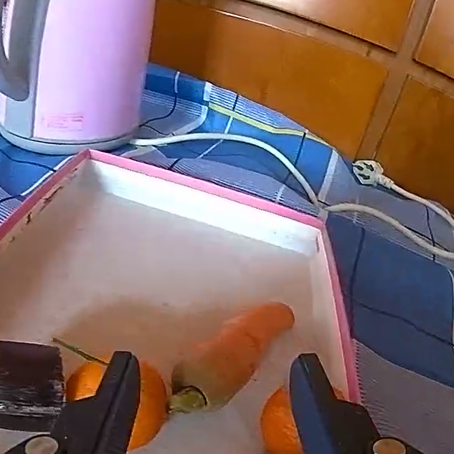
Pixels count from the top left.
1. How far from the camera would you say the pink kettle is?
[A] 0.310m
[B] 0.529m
A
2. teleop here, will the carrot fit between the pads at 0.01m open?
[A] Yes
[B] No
B
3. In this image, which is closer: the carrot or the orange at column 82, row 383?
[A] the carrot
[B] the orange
B
